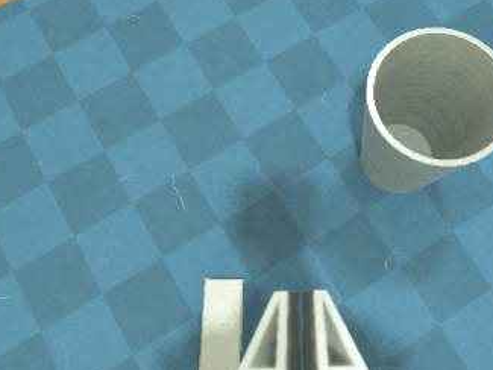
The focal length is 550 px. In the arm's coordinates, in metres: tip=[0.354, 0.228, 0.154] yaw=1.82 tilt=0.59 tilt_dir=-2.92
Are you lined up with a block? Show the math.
Block: at (220, 332)
Spot straight below the gripper: (293, 316)
Error right in the picture ≈ -0.043 m
Error up in the picture ≈ -0.009 m
Picture right, in the arm's axes = (cos(yaw), sin(yaw)) = (cos(1.82), sin(1.82)) = (-0.247, 0.969)
Picture up, in the arm's axes = (-sin(yaw), cos(yaw)) = (-0.969, -0.247)
Move = error right × picture right + error up × picture up = -0.043 × (-0.247, 0.969) + (-0.009) × (-0.969, -0.247) = (0.019, -0.039) m
Target = tip + move = (0.354, 0.228) + (0.019, -0.039) = (0.373, 0.189) m
Distance to move = √(0.019² + (-0.039)²) = 0.043 m
Lined up (within 0.02 m)? 0.043 ≥ 0.02, so no
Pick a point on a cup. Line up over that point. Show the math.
Cup: at (433, 108)
Spot straight below the gripper: (293, 316)
Error right in the picture ≈ 0.089 m
Error up in the picture ≈ 0.123 m
Picture right, in the arm's axes = (cos(yaw), sin(yaw)) = (cos(1.82), sin(1.82)) = (-0.247, 0.969)
Picture up, in the arm's axes = (-sin(yaw), cos(yaw)) = (-0.969, -0.247)
Move = error right × picture right + error up × picture up = 0.089 × (-0.247, 0.969) + 0.123 × (-0.969, -0.247) = (-0.141, 0.056) m
Target = tip + move = (0.354, 0.228) + (-0.141, 0.056) = (0.213, 0.284) m
Distance to move = √((-0.141)² + 0.056²) = 0.152 m
Lined up already (within 0.02 m)? 0.152 ≥ 0.02, so no
